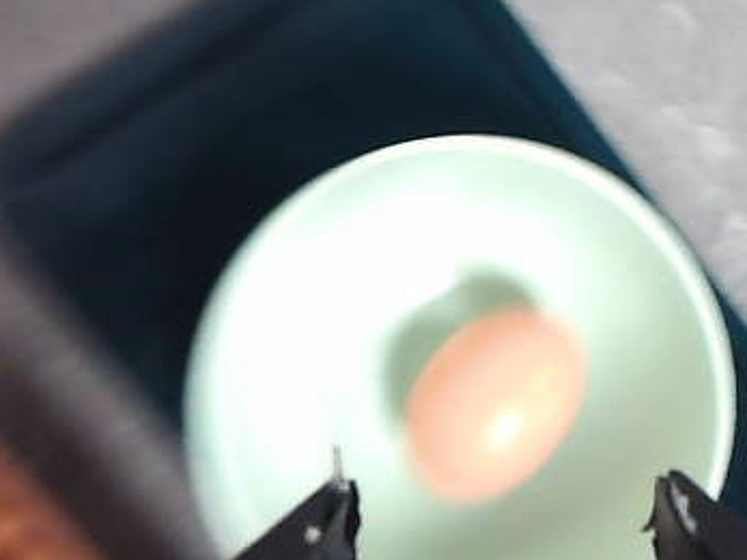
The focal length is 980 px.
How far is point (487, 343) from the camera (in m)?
0.296
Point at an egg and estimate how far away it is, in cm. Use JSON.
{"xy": [496, 399], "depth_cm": 29.9}
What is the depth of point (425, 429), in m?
0.297
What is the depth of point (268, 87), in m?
0.299
